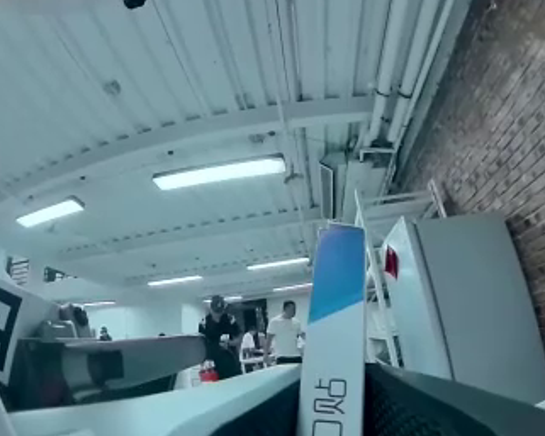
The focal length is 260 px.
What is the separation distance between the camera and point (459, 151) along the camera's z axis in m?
1.331

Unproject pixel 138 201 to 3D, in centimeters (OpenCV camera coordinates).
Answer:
(-168.6, -22.4, 322.9)

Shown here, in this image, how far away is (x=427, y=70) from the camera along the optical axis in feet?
4.272

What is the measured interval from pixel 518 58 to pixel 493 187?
0.671m

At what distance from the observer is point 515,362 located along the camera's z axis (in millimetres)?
644

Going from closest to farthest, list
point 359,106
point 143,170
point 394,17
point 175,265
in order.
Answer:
point 394,17 → point 359,106 → point 143,170 → point 175,265

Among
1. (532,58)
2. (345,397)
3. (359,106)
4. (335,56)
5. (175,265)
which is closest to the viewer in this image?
(345,397)

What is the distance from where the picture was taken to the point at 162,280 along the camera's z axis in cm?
473.1

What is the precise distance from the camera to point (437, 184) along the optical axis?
5.508ft

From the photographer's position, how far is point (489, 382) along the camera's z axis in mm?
646

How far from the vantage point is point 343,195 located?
2.844 m

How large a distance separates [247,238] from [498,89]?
3.579m

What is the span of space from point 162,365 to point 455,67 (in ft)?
6.182

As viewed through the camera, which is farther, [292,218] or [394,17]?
[292,218]

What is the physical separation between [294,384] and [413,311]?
1118 millimetres

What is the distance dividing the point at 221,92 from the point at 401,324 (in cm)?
208.9

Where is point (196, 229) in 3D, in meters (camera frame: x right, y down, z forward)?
(-1.139, 0.167, 3.911)

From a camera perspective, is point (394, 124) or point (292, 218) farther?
point (292, 218)

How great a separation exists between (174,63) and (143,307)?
515.4cm

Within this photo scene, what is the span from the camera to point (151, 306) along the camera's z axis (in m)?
5.381

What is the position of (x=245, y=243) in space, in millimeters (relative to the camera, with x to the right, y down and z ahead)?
(-433, 395, 4123)

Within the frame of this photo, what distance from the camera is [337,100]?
2005mm

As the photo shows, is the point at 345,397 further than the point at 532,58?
No
